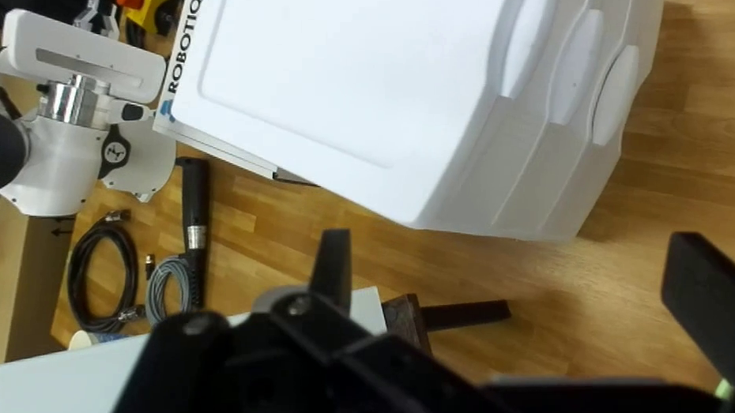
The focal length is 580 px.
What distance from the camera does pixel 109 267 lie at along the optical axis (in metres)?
1.249

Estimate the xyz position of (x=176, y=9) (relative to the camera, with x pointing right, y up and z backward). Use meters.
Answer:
(-0.381, 0.395, -1.172)

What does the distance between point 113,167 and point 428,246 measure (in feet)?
2.123

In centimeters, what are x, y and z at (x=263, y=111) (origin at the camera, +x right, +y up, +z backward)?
(-8.6, 8.0, -48.8)

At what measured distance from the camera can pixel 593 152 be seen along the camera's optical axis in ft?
1.511

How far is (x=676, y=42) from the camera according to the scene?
0.538 m

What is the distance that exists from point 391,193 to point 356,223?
1.380 feet

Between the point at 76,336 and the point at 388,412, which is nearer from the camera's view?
the point at 388,412

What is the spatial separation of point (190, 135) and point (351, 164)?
1.799 ft

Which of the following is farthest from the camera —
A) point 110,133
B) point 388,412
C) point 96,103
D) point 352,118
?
point 110,133

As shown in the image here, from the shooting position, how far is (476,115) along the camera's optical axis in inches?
13.80

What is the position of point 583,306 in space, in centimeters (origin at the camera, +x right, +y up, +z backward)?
(21.8, -10.1, -57.7)

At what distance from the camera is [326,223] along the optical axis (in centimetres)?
84.3

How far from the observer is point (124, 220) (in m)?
1.223

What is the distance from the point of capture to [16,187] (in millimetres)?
785

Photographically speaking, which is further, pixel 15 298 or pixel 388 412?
pixel 15 298

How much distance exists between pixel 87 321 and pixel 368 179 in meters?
1.065

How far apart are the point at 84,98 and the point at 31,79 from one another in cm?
6.3

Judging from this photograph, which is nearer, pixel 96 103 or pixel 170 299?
pixel 96 103

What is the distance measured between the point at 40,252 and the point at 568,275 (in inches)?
51.82

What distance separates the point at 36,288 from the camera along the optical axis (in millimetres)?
1466

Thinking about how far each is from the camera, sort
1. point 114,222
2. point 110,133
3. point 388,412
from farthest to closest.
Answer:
1. point 114,222
2. point 110,133
3. point 388,412

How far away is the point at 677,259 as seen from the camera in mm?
149
